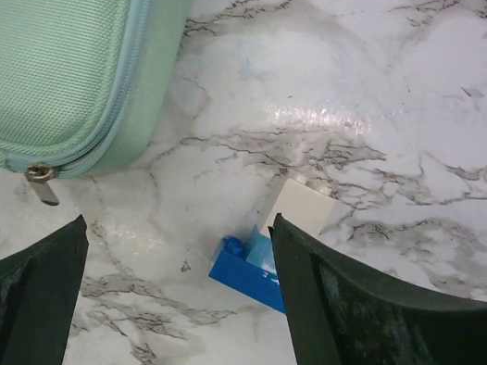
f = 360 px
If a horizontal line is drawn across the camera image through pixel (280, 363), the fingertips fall above it.
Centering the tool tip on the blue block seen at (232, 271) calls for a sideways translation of 3 centimeters right.
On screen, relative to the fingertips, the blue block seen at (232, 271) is lower.
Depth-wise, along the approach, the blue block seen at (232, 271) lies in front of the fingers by 2 centimeters.
